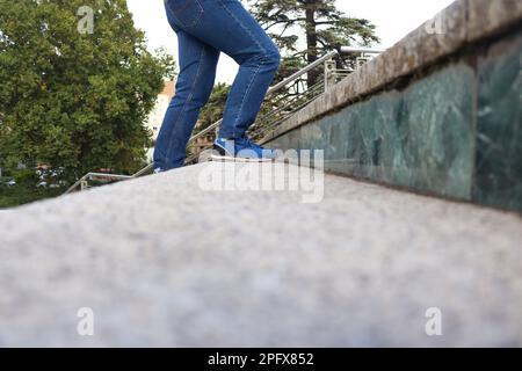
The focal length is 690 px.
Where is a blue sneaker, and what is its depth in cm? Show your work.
Pixel: (241, 151)
Opposite edges: (214, 147), (275, 154)
Apparent size = √((275 − 214)² + (154 − 147)²) = 61 px
Physical size ≈ 23.9 cm
Depth = focal length × physical size / apparent size = 690 × 23.9 / 61 = 270.3 cm
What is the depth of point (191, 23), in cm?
251.6
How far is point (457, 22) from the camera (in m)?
1.60
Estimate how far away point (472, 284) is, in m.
1.33
